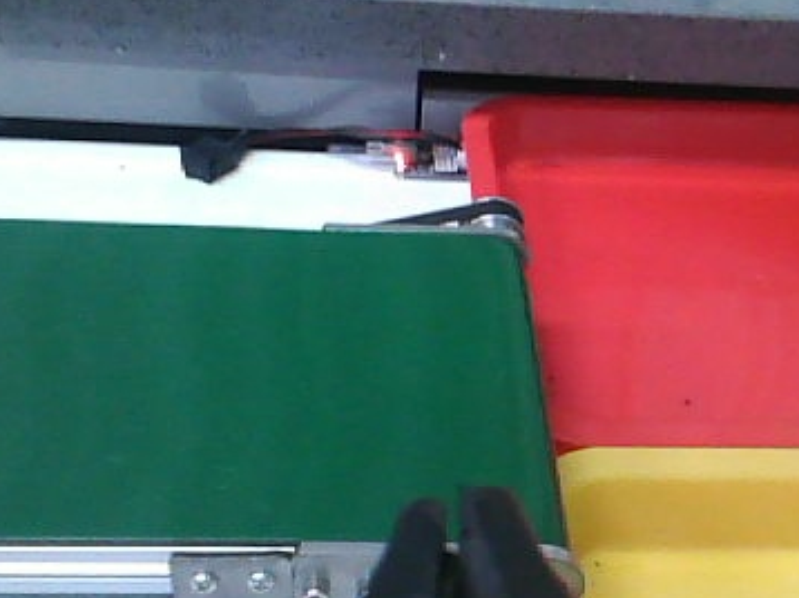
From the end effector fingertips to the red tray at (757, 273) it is 445 millimetres.
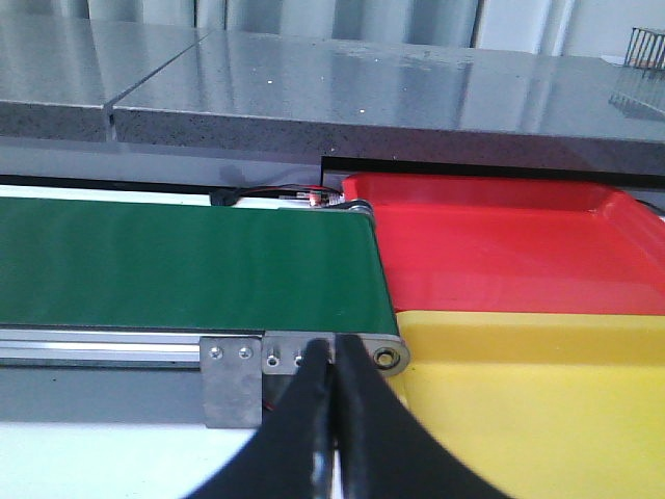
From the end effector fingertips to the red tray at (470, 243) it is 437 millimetres.
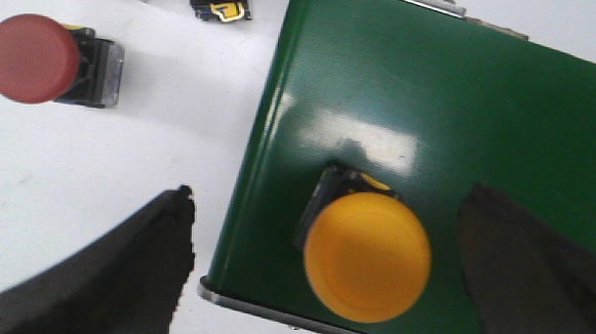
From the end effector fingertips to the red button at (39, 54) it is 166 millimetres.
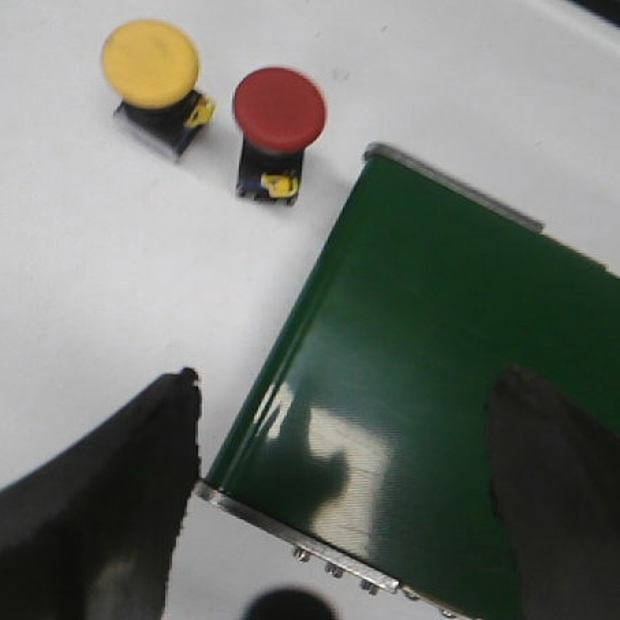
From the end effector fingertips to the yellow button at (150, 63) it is 207 millimetres.
